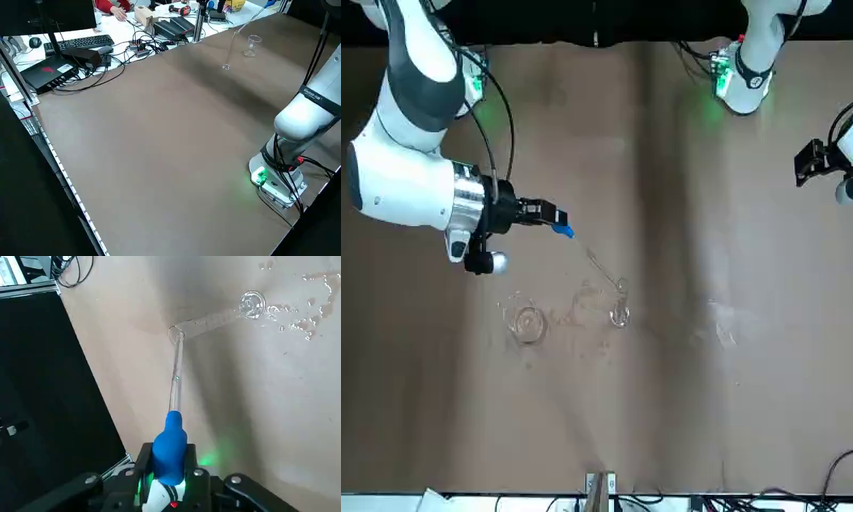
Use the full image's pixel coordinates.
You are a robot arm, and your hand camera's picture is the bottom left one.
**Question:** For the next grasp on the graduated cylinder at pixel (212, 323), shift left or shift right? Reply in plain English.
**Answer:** Aligning the TCP with the graduated cylinder at pixel (212, 323) requires a shift to the right.

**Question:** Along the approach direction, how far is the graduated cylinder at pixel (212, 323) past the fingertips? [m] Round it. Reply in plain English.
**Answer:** Moving straight along its axis, the tool tip reaches the level of the graduated cylinder at pixel (212, 323) after 0.25 meters.

